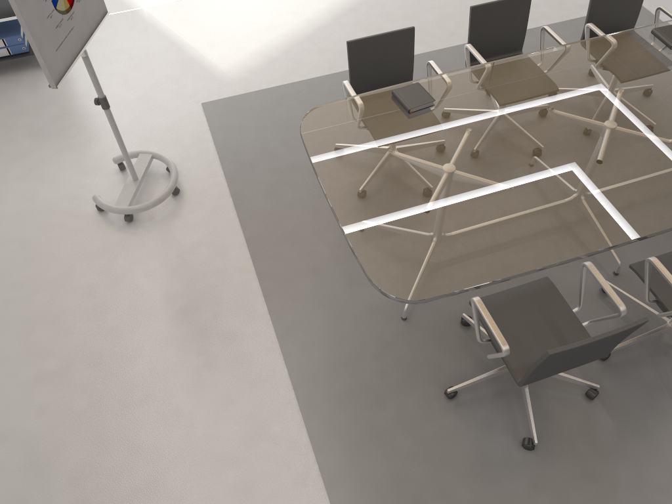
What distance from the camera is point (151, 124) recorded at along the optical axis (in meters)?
4.15

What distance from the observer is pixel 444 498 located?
254 cm

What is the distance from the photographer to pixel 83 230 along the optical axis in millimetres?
3548

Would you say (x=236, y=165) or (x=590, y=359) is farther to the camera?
(x=236, y=165)

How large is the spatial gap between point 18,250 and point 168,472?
1.73m

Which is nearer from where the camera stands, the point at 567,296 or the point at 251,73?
the point at 567,296

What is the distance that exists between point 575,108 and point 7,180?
3.51 m

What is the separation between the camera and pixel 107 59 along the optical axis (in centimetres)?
466

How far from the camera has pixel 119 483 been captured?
262 centimetres

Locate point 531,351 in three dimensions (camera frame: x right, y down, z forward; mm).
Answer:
(839, 427, 2501)

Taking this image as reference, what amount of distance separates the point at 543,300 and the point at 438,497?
99 centimetres

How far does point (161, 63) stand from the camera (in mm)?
4601

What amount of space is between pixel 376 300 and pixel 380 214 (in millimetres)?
719

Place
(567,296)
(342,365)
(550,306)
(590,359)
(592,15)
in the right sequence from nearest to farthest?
1. (590,359)
2. (550,306)
3. (342,365)
4. (567,296)
5. (592,15)

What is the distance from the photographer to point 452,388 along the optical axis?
9.08 ft

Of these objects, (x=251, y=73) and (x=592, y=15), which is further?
(x=251, y=73)

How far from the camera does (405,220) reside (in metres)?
2.58

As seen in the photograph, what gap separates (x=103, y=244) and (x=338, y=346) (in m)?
1.57

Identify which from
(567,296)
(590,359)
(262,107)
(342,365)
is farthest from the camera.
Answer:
(262,107)

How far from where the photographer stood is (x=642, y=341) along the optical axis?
2990 millimetres

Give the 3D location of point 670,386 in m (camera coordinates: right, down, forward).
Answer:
(1.63, 0.65, 2.84)

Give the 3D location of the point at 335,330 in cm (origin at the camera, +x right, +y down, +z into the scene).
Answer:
(-1, 41, 307)

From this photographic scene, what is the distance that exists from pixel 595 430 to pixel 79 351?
2.59 meters
